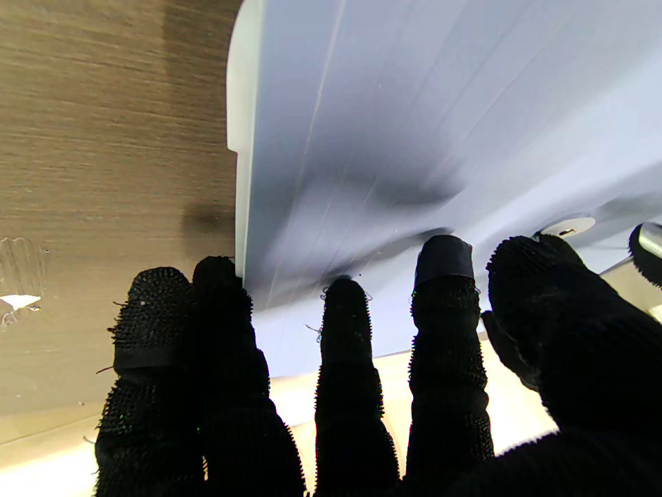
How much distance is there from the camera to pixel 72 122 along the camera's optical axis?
8.7 cm

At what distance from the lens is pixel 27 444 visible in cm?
38.2

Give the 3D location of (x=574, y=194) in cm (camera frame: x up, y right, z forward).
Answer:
(2.0, 8.9, 13.3)

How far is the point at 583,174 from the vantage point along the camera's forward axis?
12.5 cm

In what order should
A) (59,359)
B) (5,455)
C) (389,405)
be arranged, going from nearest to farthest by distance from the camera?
(59,359)
(5,455)
(389,405)

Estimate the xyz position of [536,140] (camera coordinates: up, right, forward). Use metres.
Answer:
(0.030, 0.057, 0.102)

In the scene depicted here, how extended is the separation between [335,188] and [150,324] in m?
0.055

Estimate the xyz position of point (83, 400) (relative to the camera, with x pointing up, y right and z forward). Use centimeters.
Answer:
(-14.0, -22.8, 35.4)

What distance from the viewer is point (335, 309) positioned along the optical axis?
0.432 ft

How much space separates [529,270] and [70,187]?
0.387 ft

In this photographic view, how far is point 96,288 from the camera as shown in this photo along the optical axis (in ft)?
0.531

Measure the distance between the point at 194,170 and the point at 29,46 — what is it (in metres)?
0.045

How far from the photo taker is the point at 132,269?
155 millimetres

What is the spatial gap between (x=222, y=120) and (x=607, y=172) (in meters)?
0.131

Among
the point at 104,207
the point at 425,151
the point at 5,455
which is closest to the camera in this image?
the point at 425,151

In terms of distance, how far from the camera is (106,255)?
0.141 m

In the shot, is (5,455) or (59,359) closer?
(59,359)

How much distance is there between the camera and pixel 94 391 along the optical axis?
330mm

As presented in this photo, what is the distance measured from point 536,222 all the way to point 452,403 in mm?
84

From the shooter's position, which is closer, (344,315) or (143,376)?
(143,376)

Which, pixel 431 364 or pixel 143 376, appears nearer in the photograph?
pixel 143 376

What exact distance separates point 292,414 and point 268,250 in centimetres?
39.4

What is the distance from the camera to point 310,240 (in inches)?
4.73
